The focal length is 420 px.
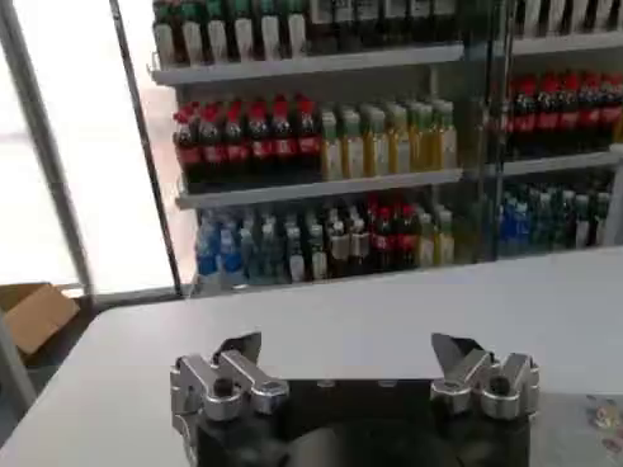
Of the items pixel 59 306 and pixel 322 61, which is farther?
pixel 59 306

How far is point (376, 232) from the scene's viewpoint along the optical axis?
1.37 meters

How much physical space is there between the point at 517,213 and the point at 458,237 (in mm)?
208

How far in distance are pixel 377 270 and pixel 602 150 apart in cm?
83.2

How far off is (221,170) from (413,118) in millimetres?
610

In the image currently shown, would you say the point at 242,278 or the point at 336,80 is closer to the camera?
the point at 242,278

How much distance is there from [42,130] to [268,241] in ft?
3.83

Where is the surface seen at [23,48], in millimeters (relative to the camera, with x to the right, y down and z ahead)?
(-1124, -721, 1665)

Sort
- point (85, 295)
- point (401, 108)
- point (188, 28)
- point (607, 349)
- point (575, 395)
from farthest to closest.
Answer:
1. point (85, 295)
2. point (401, 108)
3. point (188, 28)
4. point (607, 349)
5. point (575, 395)

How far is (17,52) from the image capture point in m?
1.67

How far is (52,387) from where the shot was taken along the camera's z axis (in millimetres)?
428

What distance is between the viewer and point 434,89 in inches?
62.39

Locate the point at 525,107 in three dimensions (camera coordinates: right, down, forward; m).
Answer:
(0.670, -0.394, 1.286)

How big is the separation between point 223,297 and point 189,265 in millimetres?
1496

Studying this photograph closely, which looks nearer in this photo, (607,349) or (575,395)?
(575,395)

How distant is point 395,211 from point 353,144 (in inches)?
10.92

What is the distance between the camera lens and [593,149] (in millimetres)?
1331

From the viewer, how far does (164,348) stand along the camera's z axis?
0.47 metres

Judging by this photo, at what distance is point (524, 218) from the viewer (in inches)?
54.00

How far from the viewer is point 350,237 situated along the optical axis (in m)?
1.36

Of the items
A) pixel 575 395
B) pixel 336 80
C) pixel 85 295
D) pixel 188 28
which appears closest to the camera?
pixel 575 395

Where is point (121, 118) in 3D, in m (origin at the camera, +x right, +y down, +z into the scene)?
(-0.805, -0.486, 1.794)

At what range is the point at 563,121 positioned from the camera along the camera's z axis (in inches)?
51.09
